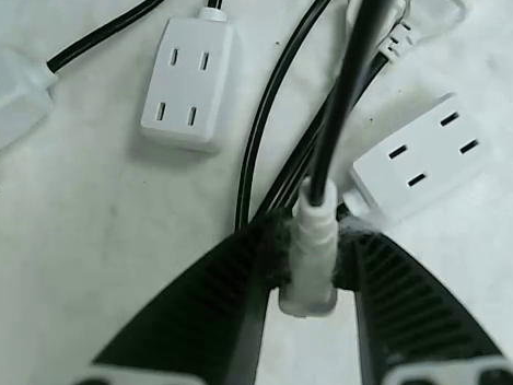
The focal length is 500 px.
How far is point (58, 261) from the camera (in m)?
0.192
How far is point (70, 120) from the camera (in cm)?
20.5
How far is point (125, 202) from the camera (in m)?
0.196
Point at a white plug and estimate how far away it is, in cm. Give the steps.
Position in the image: (307, 287)
Edge pixels: (288, 246), (337, 250)
Size in pixels = √((337 − 288)² + (250 − 246)²) = 49 px
Real size ≈ 1.2 cm
Distance = focal length × real size / size in pixels = 500 × 1.2 / 49 = 12.2 cm
